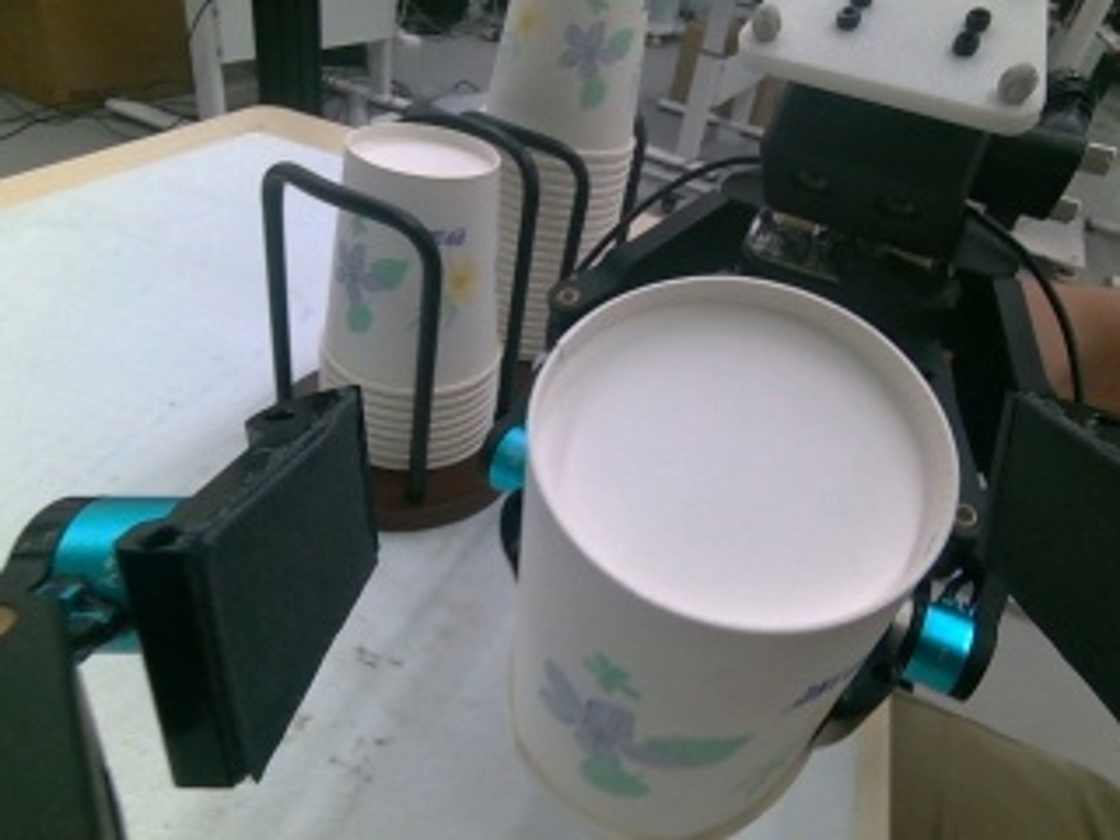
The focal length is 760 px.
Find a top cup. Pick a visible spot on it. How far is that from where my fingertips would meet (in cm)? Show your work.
Where the fingertips would meet: pixel (674, 470), depth ≈ 11.4 cm
Top cup: pixel (568, 54), depth ≈ 30.2 cm
Forward = object depth − fingertip depth = 30.2 − 11.4 = 18.8 cm
Right of the fingertips ≈ -2.6 cm
Down from the fingertips ≈ -15.3 cm
Distance = √(forward² + right² + down²) = √(18.8² + (-2.6)² + (-15.3)²) = 24.4 cm
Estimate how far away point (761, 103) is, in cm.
327.0
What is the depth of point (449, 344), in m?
0.279
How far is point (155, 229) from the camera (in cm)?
44.8
